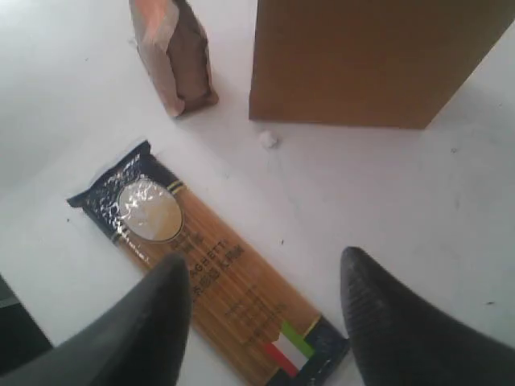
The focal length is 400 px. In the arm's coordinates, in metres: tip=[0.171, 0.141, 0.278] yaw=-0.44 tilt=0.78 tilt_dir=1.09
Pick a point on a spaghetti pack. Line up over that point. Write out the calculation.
Spaghetti pack: at (218, 277)
Spot straight below the gripper: (240, 331)
Error right in the picture ≈ -0.022 m
Error up in the picture ≈ 0.046 m
Picture right, in the arm's axes = (cos(yaw), sin(yaw)) = (cos(-0.44), sin(-0.44)) = (0.905, -0.426)
Picture up, in the arm's axes = (-sin(yaw), cos(yaw)) = (0.426, 0.905)
Move = error right × picture right + error up × picture up = -0.022 × (0.905, -0.426) + 0.046 × (0.426, 0.905) = (0.000, 0.051) m
New position = tip + move = (0.171, 0.141) + (0.000, 0.051) = (0.171, 0.192) m
Length of the move = √(0.000² + 0.051²) = 0.051 m
Already lined up (within 0.02 m)? 0.051 ≥ 0.02, so no
